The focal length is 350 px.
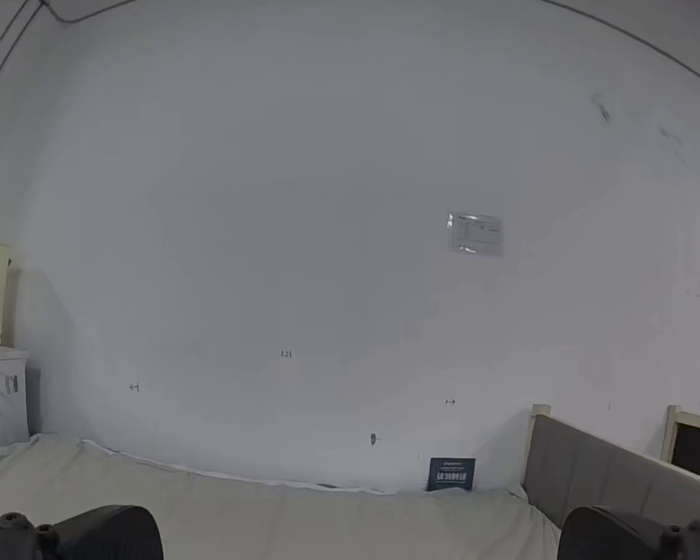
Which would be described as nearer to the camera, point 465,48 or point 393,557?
point 393,557

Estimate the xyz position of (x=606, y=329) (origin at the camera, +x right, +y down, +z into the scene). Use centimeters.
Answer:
(107.7, 16.7, 123.2)

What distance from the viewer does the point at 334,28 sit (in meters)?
1.512

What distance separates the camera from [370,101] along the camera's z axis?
1.421 metres

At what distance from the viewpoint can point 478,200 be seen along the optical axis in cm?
133.3

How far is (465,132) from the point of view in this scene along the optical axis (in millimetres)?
1385

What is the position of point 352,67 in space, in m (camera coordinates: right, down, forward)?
(0.007, -0.980, 1.459)

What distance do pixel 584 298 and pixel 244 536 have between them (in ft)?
4.846

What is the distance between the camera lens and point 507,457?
1.154 m

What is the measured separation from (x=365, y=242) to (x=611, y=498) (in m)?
1.124

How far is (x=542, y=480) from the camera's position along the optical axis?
0.904 m

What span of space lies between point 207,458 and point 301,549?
67.9 centimetres

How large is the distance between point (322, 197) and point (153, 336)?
86.4cm

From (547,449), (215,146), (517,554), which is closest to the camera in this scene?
(517,554)

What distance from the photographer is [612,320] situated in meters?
1.237

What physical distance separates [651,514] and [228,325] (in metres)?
1.395

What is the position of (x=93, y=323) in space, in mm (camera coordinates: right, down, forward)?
(-1134, 147, 1300)

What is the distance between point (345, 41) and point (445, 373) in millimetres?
1562

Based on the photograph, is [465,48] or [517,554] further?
[465,48]

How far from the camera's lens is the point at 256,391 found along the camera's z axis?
1229mm

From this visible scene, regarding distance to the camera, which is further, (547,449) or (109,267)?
(109,267)

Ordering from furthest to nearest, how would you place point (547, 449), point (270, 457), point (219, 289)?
1. point (219, 289)
2. point (270, 457)
3. point (547, 449)

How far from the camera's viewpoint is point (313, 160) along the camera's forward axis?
1379 millimetres
